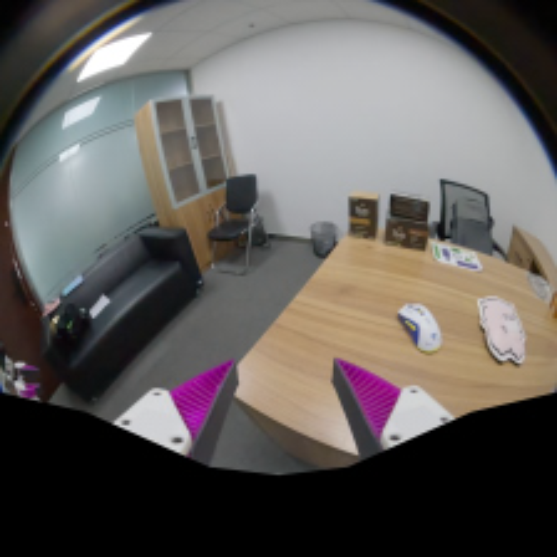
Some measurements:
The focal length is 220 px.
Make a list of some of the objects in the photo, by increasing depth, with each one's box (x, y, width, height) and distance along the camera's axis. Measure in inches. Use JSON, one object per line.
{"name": "white computer mouse", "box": [398, 303, 45, 50], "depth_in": 12.9}
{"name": "brown cardboard box", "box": [385, 214, 45, 37], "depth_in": 23.5}
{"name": "brown cardboard box", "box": [348, 191, 30, 48], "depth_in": 25.3}
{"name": "black leather sofa", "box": [42, 226, 162, 174], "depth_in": 58.1}
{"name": "wooden cabinet", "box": [134, 97, 95, 172], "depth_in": 63.6}
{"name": "trash can", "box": [311, 221, 25, 38], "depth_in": 71.8}
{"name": "black office chair", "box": [209, 174, 62, 100], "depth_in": 92.2}

